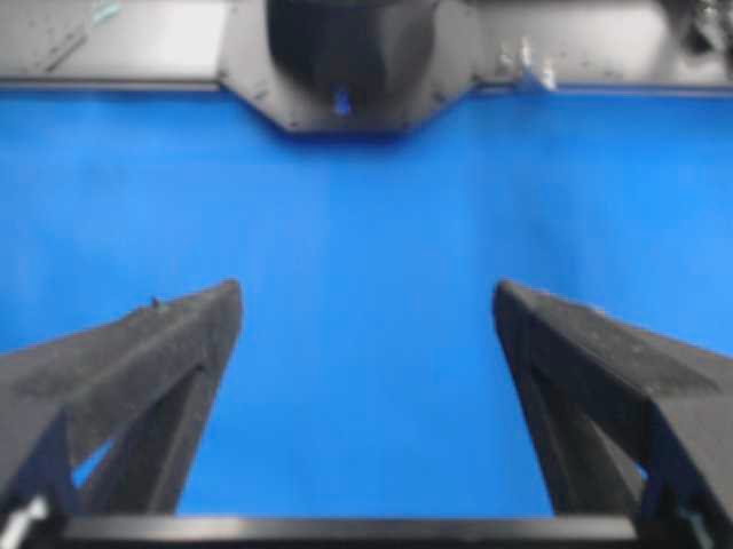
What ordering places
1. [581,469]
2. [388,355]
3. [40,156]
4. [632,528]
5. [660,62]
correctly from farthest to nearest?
[660,62] > [40,156] > [388,355] > [581,469] > [632,528]

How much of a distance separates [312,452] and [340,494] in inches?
1.11

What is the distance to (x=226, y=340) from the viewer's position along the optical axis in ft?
0.52

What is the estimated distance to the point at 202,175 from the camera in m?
0.51

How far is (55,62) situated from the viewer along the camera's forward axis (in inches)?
22.89

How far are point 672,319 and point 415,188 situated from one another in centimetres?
18.7

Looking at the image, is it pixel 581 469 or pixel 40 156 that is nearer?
pixel 581 469

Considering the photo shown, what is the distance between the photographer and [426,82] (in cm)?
53.6

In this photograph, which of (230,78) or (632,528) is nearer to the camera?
(632,528)

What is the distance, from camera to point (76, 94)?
55.0 centimetres

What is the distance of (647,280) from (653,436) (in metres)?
0.41

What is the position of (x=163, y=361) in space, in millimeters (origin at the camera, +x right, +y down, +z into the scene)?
(-32, 16, 123)

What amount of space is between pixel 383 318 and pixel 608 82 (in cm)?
27.2

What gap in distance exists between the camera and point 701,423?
87mm

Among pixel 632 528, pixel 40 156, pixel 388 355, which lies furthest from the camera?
pixel 40 156

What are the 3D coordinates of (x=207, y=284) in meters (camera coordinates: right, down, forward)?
(-0.092, 0.010, 0.460)

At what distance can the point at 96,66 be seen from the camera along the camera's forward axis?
58.0cm

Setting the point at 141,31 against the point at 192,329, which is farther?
the point at 141,31

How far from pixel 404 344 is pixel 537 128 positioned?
0.681ft

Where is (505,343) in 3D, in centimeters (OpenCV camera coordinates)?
(3.2, 1.6, 15.6)

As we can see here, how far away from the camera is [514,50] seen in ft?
1.96

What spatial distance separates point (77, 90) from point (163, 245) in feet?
0.54

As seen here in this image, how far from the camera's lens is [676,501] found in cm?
8.6
